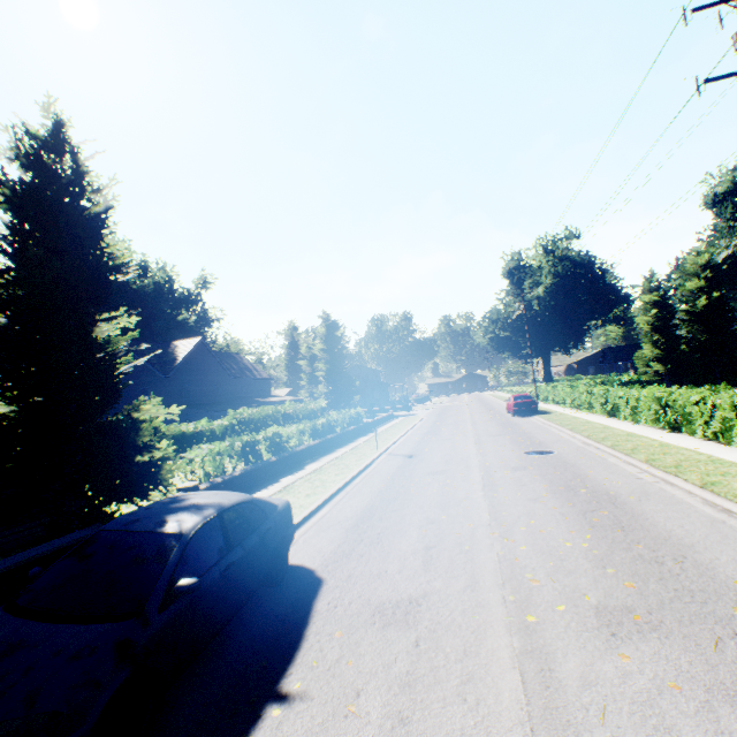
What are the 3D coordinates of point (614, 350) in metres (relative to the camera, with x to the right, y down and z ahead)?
(33.65, -2.44, 50.44)

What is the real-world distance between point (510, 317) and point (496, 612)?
53.4m

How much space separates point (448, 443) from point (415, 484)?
25.1 ft

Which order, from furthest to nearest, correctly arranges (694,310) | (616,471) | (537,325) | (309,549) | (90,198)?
(537,325) → (694,310) → (616,471) → (90,198) → (309,549)

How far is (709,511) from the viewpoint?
278 inches

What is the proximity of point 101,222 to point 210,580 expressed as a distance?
33.0 ft

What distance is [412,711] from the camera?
3385mm

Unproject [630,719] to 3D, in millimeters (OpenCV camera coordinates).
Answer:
(2187, 2927, 3076)

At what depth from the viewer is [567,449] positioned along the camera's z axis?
14.2m

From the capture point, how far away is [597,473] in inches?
411

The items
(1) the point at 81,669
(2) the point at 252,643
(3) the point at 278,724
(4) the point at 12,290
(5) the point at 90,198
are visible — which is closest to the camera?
(1) the point at 81,669

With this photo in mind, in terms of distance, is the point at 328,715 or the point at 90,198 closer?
the point at 328,715

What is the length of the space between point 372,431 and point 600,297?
50.3 metres

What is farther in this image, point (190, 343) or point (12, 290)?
point (190, 343)

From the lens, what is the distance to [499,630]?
14.3 ft

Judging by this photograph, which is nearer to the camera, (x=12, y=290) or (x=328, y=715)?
(x=328, y=715)

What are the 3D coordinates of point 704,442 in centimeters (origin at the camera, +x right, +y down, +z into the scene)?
(1124, 249, 1234)

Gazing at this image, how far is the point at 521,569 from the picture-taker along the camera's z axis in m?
5.67

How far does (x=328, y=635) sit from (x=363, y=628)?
438 mm

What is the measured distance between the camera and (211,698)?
12.5 feet

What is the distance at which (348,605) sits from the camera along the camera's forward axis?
17.2 feet

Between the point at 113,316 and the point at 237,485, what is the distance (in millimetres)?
6378

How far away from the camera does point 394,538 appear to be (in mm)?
7430
